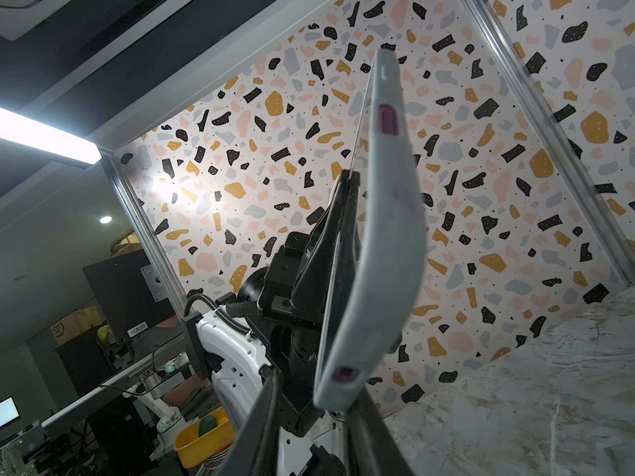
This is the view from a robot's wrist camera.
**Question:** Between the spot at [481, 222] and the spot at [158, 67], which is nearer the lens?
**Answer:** The spot at [481, 222]

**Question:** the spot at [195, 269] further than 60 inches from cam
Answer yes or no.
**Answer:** No

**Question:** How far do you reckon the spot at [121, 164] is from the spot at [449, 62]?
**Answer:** 37.3 inches

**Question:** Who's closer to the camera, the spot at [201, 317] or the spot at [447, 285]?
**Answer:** The spot at [201, 317]

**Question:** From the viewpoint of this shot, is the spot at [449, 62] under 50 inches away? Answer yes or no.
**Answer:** Yes

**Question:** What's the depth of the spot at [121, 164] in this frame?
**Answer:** 30.2 inches

